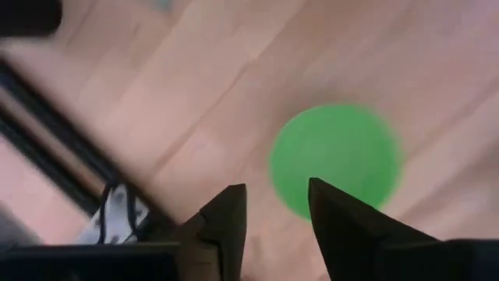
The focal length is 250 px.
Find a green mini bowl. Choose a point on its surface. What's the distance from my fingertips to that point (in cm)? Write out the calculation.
Where the fingertips would meet: at (275, 187), depth ≈ 11.0 cm
Green mini bowl: at (335, 144), depth ≈ 27.9 cm
Ahead = object depth − fingertip depth = 27.9 − 11.0 = 16.9 cm
Right of the fingertips ≈ 8.3 cm
Down from the fingertips ≈ -1.7 cm
Straight-line distance = √(ahead² + right² + down²) = √(16.9² + 8.3² + (-1.7)²) = 18.9 cm
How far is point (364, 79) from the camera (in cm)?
26.1
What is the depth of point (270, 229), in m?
0.32
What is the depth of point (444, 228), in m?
0.28
